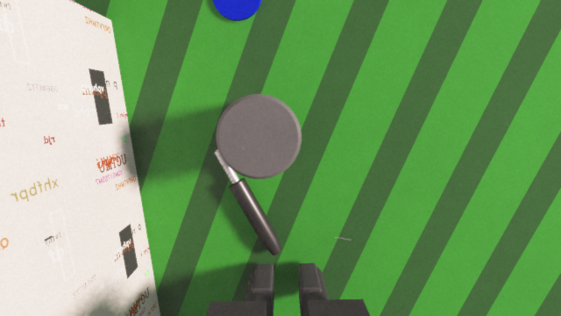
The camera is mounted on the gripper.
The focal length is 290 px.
Left of the end effector or right of it, where's the plug at (252,210)?
Options: right | left
=> left
Which way and how far, horizontally and vertically, to line the fingers up with the cylinder at (259,136)?
Options: 10 millimetres to the left and 75 millimetres down | 10 millimetres to the left and 75 millimetres up
=> 10 millimetres to the left and 75 millimetres up
Along the approach direction, how far must the gripper still advance to reach the surface at (352,279) (mm)?
=> 5 millimetres
How far would the fingers have to move in a straight line to touch the surface at (157,296)?
Options: 133 millimetres | 19 millimetres | 69 millimetres | 36 millimetres
=> 69 millimetres
Measure how far the surface at (406,283) is from the gripper's fingertips.
Options: 96 millimetres | 63 millimetres | 42 millimetres
=> 63 millimetres
Sideways adjustment for the surface at (352,279)?
Options: 35 millimetres to the left | 35 millimetres to the right
=> 35 millimetres to the right
wrist cam says up or down from the gripper's centerline for the plug at (252,210)?
Options: up | down
=> up
Find the distance between the plug at (252,210) and the camera.
Options: 138 millimetres | 290 millimetres | 608 millimetres
=> 138 millimetres
